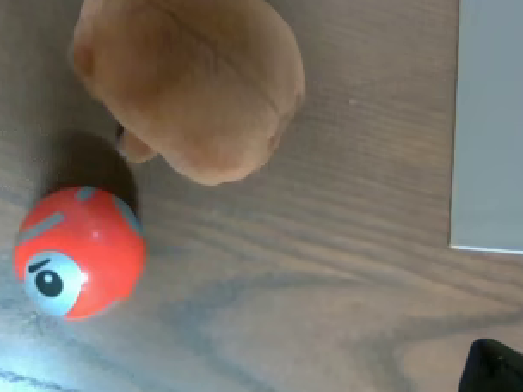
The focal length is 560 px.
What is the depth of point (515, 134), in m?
0.28
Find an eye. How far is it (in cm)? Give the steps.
Position in the image: (52, 281)
Edges: (31, 259), (75, 302)
Apparent span = √((75 − 31)² + (302 − 259)²) = 62 px
Physical span ≈ 2.5 cm
Depth = focal length × physical span / apparent span = 560 × 2.5 / 62 = 22.6 cm
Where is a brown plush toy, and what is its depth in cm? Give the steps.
Position in the image: (186, 49)
Edges: (80, 20), (289, 122)
Apparent span = √((289 − 80)² + (122 − 20)²) = 233 px
Physical span ≈ 10.1 cm
Depth = focal length × physical span / apparent span = 560 × 10.1 / 233 = 24.3 cm
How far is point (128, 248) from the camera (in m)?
0.24
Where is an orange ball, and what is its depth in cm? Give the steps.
Position in the image: (78, 257)
Edges: (23, 283), (136, 218)
Apparent span = √((136 − 23)² + (283 − 218)²) = 130 px
Physical span ≈ 5.5 cm
Depth = focal length × physical span / apparent span = 560 × 5.5 / 130 = 23.7 cm
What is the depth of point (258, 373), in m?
0.30
